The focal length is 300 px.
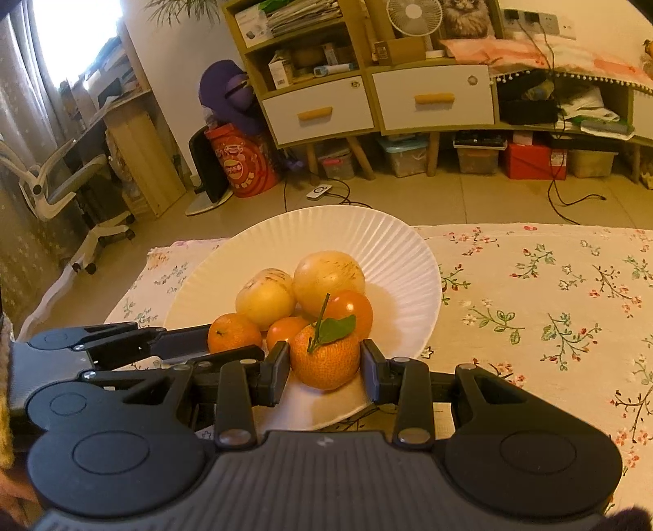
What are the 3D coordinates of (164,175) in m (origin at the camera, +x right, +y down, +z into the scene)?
(-0.938, -0.607, 1.544)

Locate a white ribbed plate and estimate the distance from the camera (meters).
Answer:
(400, 253), 0.219 meters

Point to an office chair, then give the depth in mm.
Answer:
[69,191], 1123 mm

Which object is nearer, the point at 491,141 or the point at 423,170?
the point at 491,141

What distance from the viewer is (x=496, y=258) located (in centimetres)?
22.3

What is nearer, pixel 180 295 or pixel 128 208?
pixel 180 295

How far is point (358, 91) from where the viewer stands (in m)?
0.811

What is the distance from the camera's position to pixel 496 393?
0.238 feet

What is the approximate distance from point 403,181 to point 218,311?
0.918 m

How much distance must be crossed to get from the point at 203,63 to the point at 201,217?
0.755m

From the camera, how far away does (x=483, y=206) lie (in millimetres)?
790

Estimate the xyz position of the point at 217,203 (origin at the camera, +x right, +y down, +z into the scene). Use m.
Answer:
(-0.487, -0.343, 1.310)

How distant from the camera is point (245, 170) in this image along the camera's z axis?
1.195 metres

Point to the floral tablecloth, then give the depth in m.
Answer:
(550,310), 0.173 m

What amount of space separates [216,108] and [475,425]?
124.1 cm

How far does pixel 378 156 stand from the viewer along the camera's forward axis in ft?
3.514

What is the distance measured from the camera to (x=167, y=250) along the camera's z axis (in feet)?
1.338

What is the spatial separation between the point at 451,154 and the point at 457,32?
481mm

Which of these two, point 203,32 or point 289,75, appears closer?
point 289,75

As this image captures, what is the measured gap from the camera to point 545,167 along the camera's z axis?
756 mm
